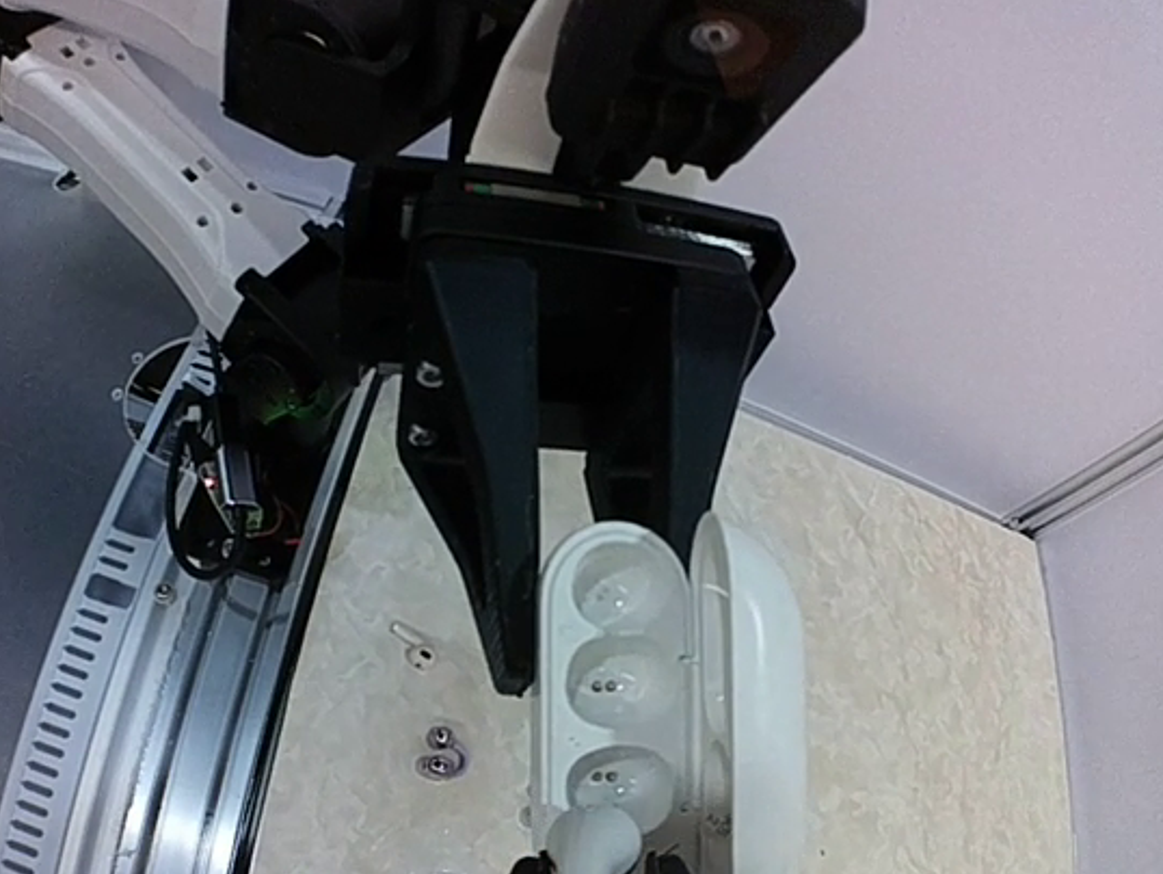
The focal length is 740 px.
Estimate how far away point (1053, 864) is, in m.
0.542
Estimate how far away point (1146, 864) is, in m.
0.494
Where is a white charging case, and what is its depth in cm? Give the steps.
Pixel: (669, 704)
Endpoints: (532, 730), (805, 730)
Span in the image = 805 - 532 = 273 px
True span: about 3.9 cm
Distance = focal length * true span / span in the image = 740 * 3.9 / 273 = 10.6 cm
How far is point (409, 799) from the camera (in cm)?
37.2
